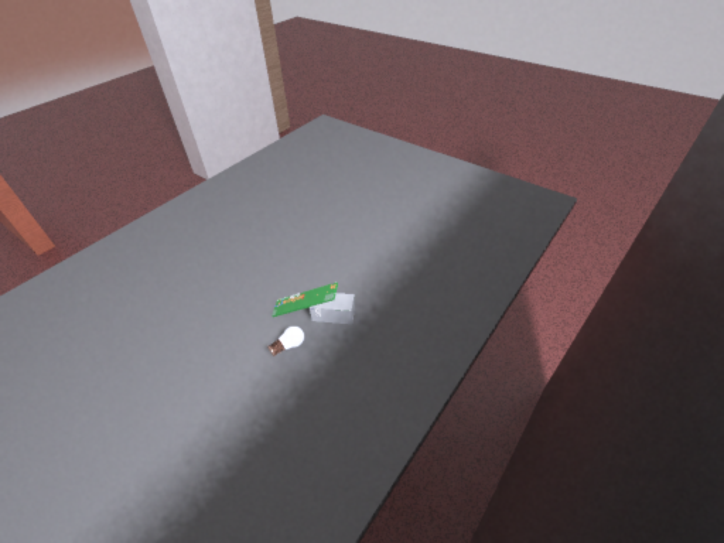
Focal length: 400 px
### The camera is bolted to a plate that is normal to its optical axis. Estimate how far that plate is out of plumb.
around 46 deg

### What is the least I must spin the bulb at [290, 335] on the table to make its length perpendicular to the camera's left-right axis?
around 52 deg

